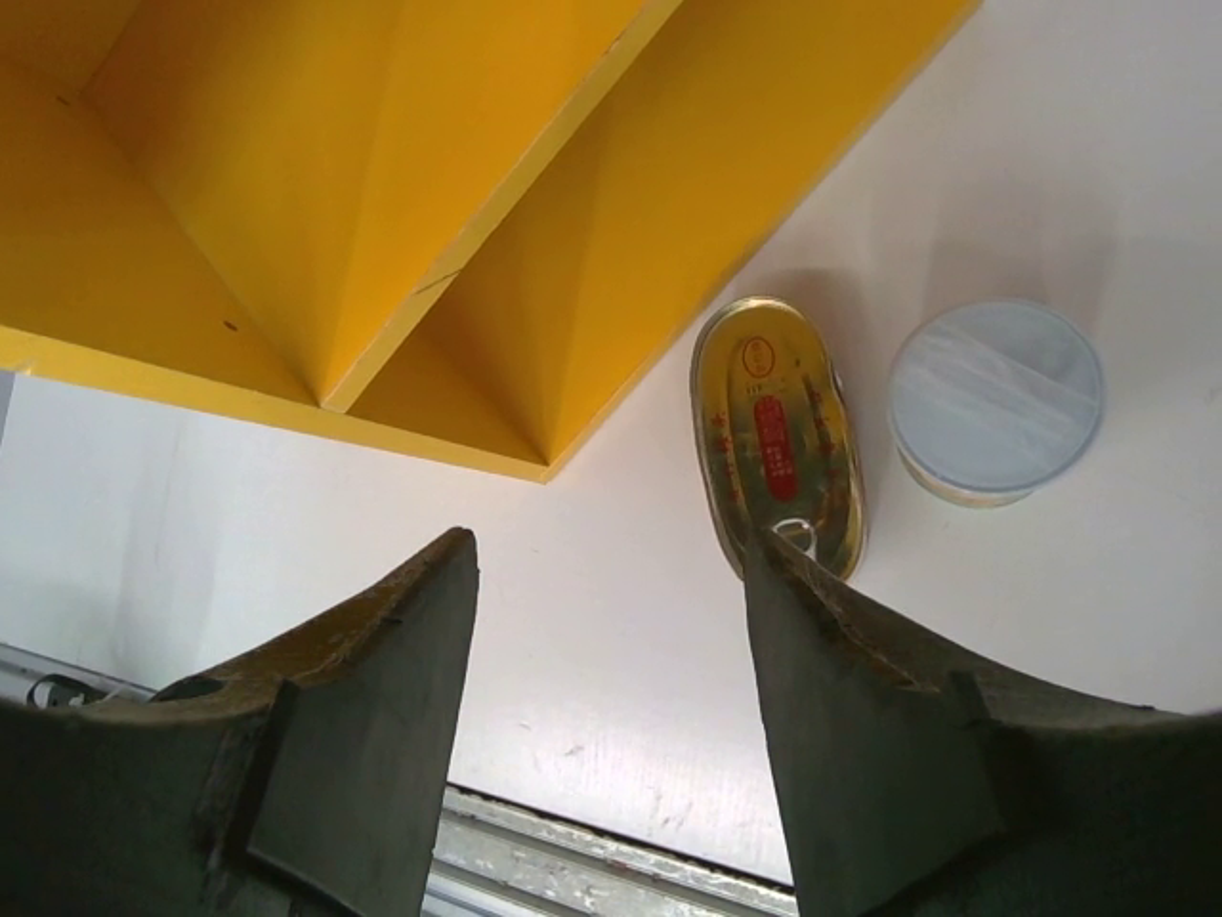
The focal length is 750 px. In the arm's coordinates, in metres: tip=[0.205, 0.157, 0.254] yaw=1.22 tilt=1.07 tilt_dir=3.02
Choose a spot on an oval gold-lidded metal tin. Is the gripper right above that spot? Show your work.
Oval gold-lidded metal tin: pixel (774, 434)
Spot straight below the gripper: (795, 551)
Gap right in the image ~ -0.003 m
Gap up in the image ~ 0.054 m
Image right, in the arm's axes = (cos(yaw), sin(yaw)) = (cos(1.22), sin(1.22)) = (0.344, 0.939)
Image up, in the arm's axes = (-sin(yaw), cos(yaw)) = (-0.939, 0.344)
Move = gap right * image right + gap up * image up = -0.003 * (0.344, 0.939) + 0.054 * (-0.939, 0.344) = (-0.052, 0.016) m
Goal = tip + move = (0.205, 0.157) + (-0.052, 0.016) = (0.153, 0.173) m
Distance to move = sqrt((-0.052)**2 + 0.016**2) = 0.054 m
Lined up (within 0.02 m)? 0.054 >= 0.02, so no
